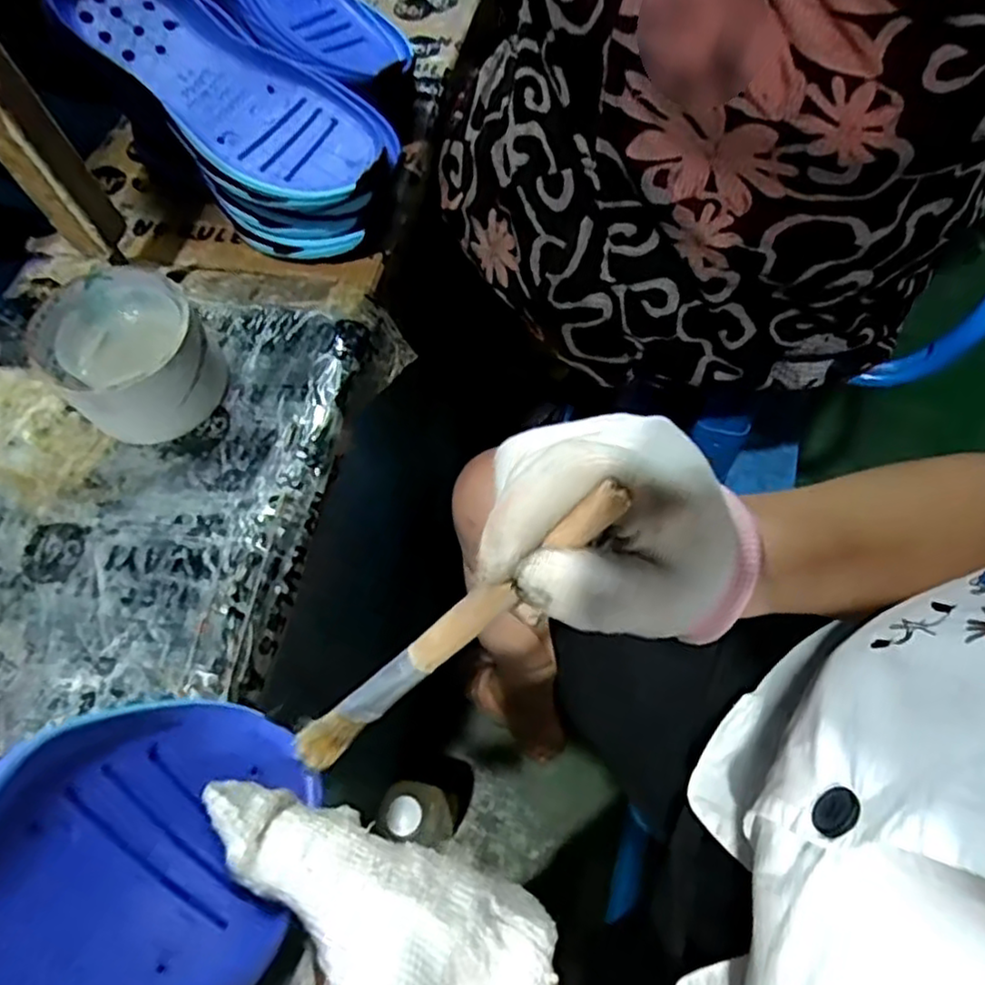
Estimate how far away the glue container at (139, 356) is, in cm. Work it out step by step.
Edge pixels: (71, 280), (190, 433)
Actual span: about 10.5 cm
Span in pixels = sqrt((190 - 71)^2 + (433 - 280)^2) = 194 px
Focal length: about 690 px
Distance = focal length * actual span / span in pixels = 690 * 10.5 / 194 = 37.3 cm
